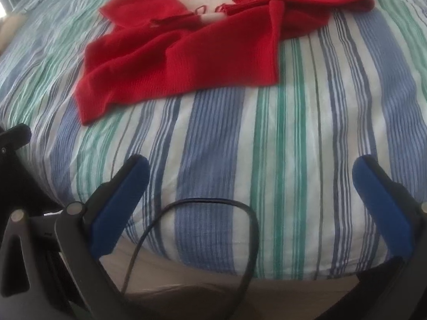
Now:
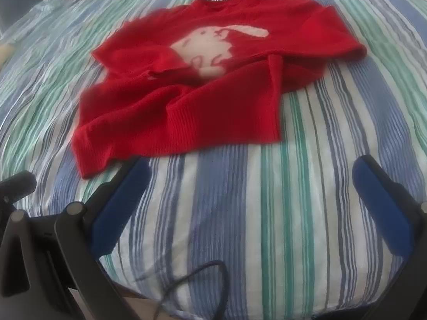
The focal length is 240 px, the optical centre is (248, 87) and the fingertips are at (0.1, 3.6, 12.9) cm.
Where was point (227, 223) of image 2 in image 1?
[217, 166]
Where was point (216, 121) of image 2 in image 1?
[213, 62]
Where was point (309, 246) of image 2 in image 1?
[301, 196]
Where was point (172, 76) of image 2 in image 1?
[174, 23]
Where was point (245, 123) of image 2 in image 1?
[242, 66]
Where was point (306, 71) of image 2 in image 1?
[309, 18]
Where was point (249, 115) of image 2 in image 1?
[248, 58]
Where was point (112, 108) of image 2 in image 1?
[115, 56]
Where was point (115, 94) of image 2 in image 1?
[118, 43]
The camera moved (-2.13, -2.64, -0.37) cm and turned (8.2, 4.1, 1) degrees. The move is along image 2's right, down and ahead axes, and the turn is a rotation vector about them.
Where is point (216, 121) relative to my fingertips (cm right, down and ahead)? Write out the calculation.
Same point in image 1: (213, 62)
Lens distortion: small
Corrected for the turn = (213, 62) rotated by (-8.2, -4.1, -1) degrees = (195, 97)
Parallax in y = 97 - 121 = -24 px
Pixels from centre = 97 - 87 = 10 px
Depth = (focal length × move down - pixels from centre × move ahead) / parallax = (240 × (-2.64) - 10 × (-0.37)) / (-24) = (-633.6 - (-3.7)) / (-24) = -629.9 / (-24) = 26.2 cm
Right of the camera = (x - centre x) × depth / focal length = (216 - 248) × 26.2 / 240 = -3.5 cm
Down from the camera = (y - centre y) × depth / focal length = (121 - 87) × 26.2 / 240 = 3.7 cm
From the fingertips = (right, down, depth) - fingertips = (-3.5, 3.7, 26.2) - (0.1, 3.6, 12.9) = (-3.6, 0.1, 13.3) cm
Between the fingers? no
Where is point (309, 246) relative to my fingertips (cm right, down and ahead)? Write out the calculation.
Same point in image 1: (301, 196)
Lens distortion: too large to triangulate
Depth ≈ 18.2 cm
Right of the camera ≈ 5.6 cm
Down from the camera ≈ 14.7 cm
From the fingertips = (right, down, depth) - fingertips = (5.6, 14.7, 18.2) - (0.1, 3.6, 12.9) = (5.5, 11.1, 5.3) cm
Between the fingers? no
